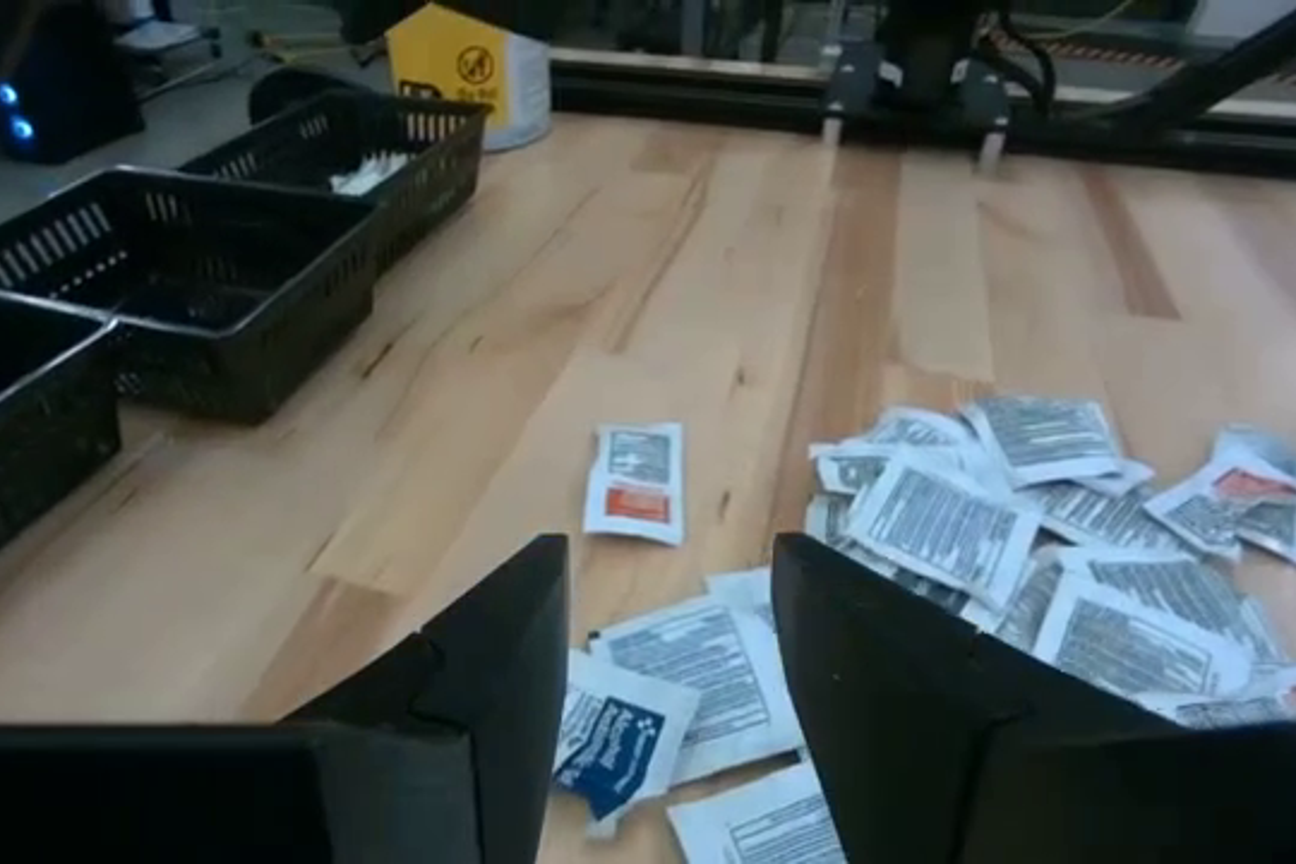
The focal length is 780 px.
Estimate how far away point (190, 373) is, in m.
0.279
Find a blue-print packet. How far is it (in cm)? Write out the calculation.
Location: (622, 745)
Opposite edges: (588, 811), (636, 672)
Apparent span = √((636 − 588)² + (811 − 672)²) = 147 px
Physical span ≈ 3.7 cm
Distance from the camera = focal length × physical span ÷ apparent span = 780 × 3.7 ÷ 147 = 19.6 cm
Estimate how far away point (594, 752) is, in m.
0.193
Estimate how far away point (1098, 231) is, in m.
0.436
